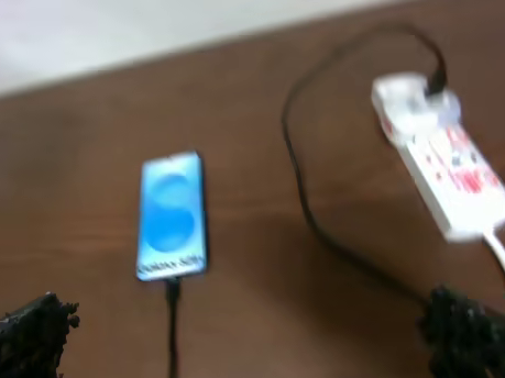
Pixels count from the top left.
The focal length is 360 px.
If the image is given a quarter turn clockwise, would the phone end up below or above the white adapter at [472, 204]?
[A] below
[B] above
B
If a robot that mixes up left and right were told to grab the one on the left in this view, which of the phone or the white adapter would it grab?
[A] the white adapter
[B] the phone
A
